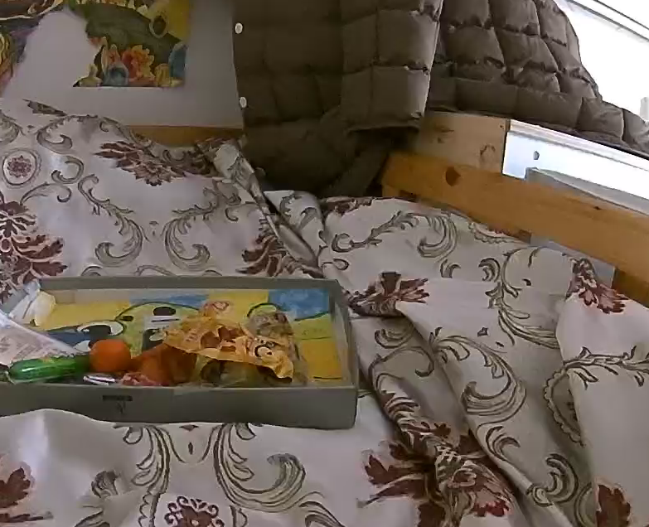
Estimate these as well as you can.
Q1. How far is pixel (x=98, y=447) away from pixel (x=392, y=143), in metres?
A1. 0.680

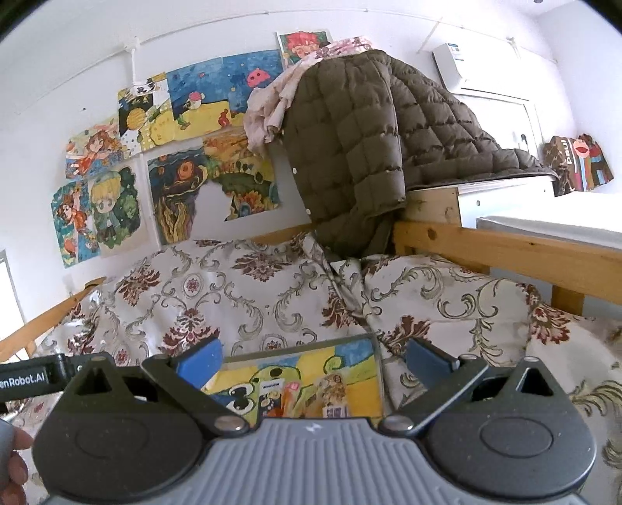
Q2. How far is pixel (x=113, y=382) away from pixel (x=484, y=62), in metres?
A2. 1.892

